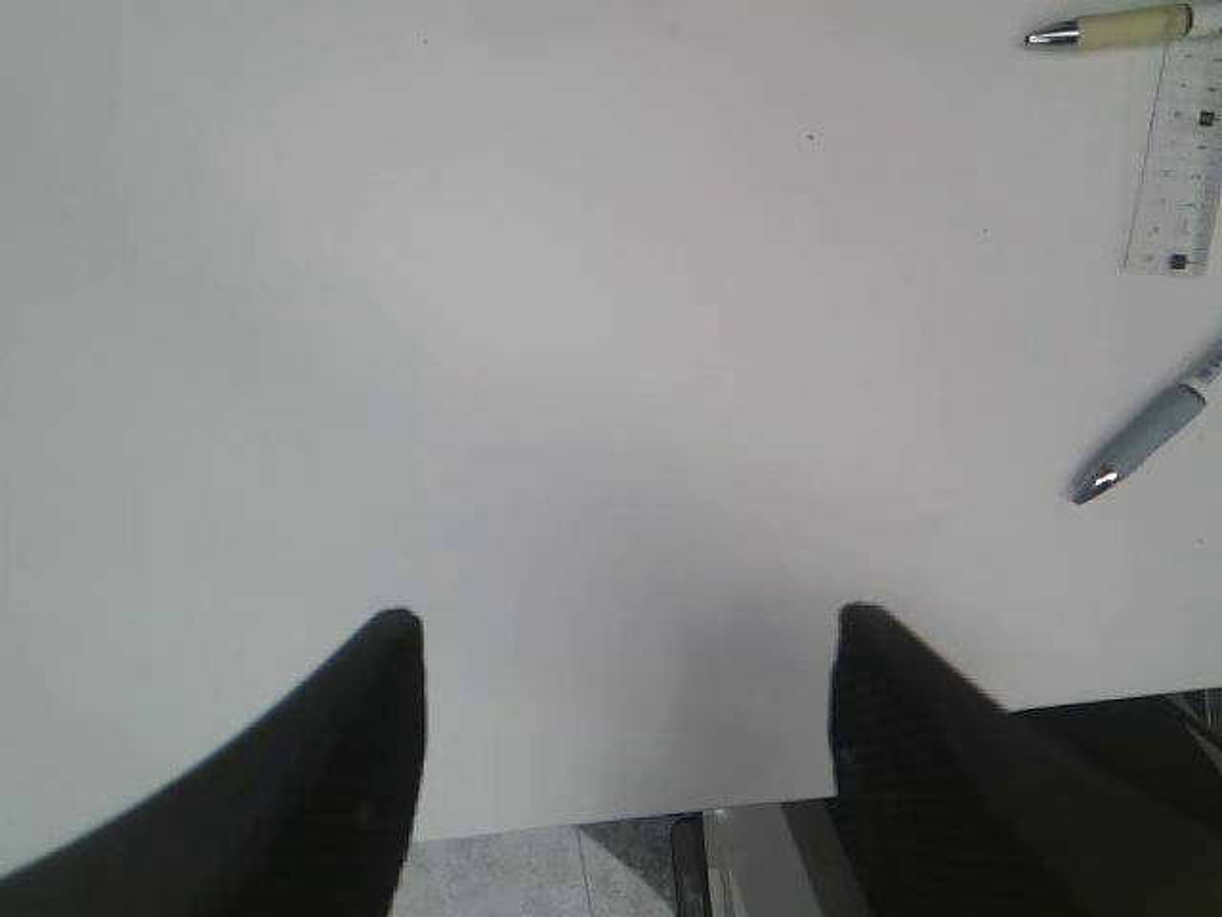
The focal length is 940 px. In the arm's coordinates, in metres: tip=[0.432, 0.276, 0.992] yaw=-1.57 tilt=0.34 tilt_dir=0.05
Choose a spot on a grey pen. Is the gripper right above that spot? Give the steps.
Grey pen: pixel (1180, 402)
Where the gripper would land: (632, 498)
Gap right in the picture ≈ 0.195 m
Gap up in the picture ≈ 0.037 m
Picture right, in the arm's axes = (cos(yaw), sin(yaw)) = (cos(-1.57), sin(-1.57)) = (0.001, -1.000)
Picture up, in the arm's axes = (-sin(yaw), cos(yaw)) = (1.000, 0.001)
Move = gap right · picture right + gap up · picture up = 0.195 · (0.001, -1.000) + 0.037 · (1.000, 0.001) = (0.037, -0.195) m
New position = tip + move = (0.432, 0.276) + (0.037, -0.195) = (0.469, 0.081) m
Length of the move = √(0.037² + (-0.195)²) = 0.198 m
Lined up (within 0.02 m)? 0.198 ≥ 0.02, so no
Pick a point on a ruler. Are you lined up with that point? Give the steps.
Ruler: pixel (1180, 172)
Where the gripper would land: (632, 498)
Gap right in the picture ≈ 0.196 m
Gap up in the picture ≈ 0.120 m
Picture right, in the arm's axes = (cos(yaw), sin(yaw)) = (cos(-1.57), sin(-1.57)) = (0.001, -1.000)
Picture up, in the arm's axes = (-sin(yaw), cos(yaw)) = (1.000, 0.001)
Move = gap right · picture right + gap up · picture up = 0.196 · (0.001, -1.000) + 0.120 · (1.000, 0.001) = (0.120, -0.196) m
New position = tip + move = (0.432, 0.276) + (0.120, -0.196) = (0.552, 0.080) m
Length of the move = √(0.120² + (-0.196)²) = 0.230 m
Lined up (within 0.02 m)? 0.230 ≥ 0.02, so no
